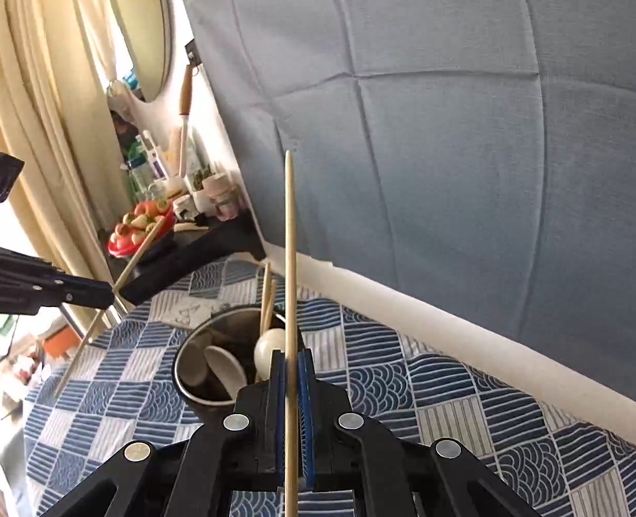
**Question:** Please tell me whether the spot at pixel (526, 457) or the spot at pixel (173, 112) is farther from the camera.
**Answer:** The spot at pixel (173, 112).

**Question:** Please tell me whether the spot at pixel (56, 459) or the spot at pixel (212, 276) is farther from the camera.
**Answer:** The spot at pixel (212, 276).

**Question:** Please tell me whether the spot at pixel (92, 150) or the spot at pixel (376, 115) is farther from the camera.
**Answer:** The spot at pixel (92, 150).

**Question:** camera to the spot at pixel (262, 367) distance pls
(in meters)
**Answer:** 0.23 m.

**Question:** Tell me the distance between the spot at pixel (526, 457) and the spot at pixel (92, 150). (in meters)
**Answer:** 1.36 m.

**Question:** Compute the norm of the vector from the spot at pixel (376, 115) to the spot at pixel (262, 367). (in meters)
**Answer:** 0.29 m.

